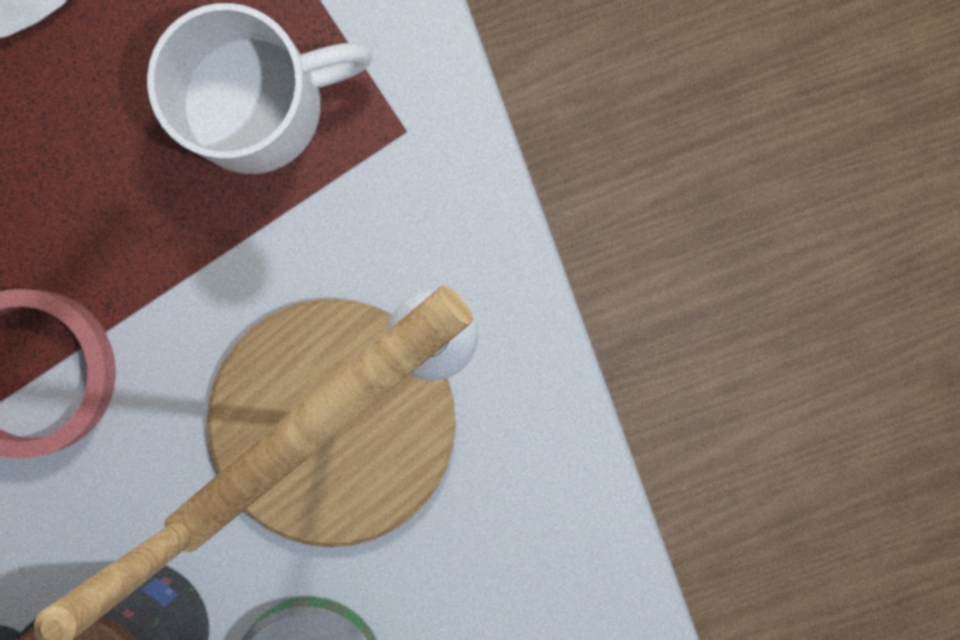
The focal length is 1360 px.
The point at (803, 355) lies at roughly 4.6ft from the camera.
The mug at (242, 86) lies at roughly 2.6ft from the camera.
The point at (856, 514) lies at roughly 4.6ft from the camera.
